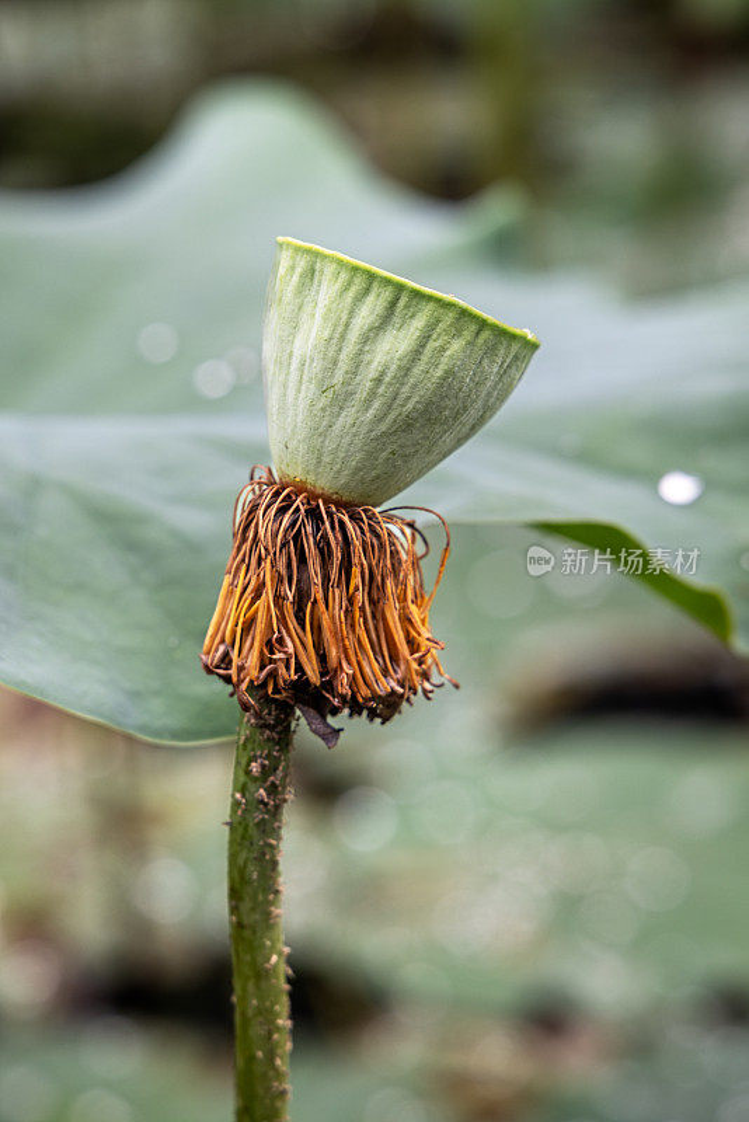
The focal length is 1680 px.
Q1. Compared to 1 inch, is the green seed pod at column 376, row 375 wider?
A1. yes

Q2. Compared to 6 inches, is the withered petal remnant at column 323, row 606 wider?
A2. no

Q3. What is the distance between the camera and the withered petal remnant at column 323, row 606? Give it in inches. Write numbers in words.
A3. seventeen inches

